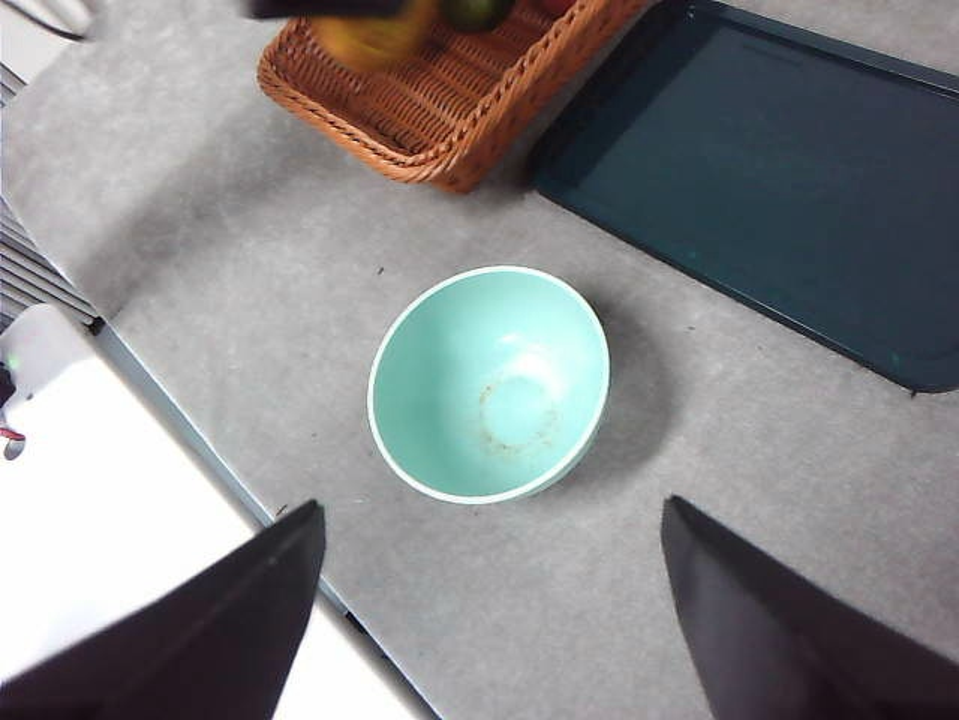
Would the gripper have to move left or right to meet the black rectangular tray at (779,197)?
right
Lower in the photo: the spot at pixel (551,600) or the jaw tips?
The spot at pixel (551,600)
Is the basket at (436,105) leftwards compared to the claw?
Yes
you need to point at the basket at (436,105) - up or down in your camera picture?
up
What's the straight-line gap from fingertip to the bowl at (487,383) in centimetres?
25.4
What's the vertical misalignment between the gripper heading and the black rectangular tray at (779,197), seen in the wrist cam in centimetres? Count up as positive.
2.1
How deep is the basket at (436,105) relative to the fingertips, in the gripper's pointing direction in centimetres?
38.4
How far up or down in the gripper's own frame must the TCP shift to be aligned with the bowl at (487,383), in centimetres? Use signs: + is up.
-7.7
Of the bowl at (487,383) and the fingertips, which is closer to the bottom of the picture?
The fingertips
